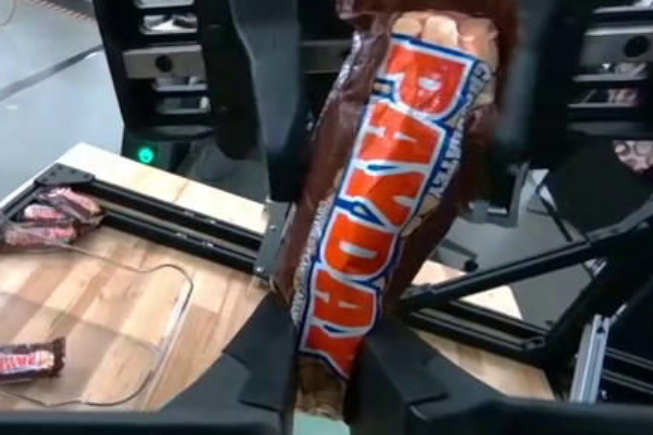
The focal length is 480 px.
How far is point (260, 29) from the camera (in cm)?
12.3
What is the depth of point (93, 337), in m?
0.499
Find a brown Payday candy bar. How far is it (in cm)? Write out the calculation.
Location: (409, 115)
Edges: (311, 169), (461, 202)
Apparent size = sqrt((461 - 311)**2 + (202 - 169)**2) = 154 px
Real size ~ 2.7 cm
Distance from the camera = focal length * real size / apparent size = 480 * 2.7 / 154 = 8.4 cm
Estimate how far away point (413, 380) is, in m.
0.066
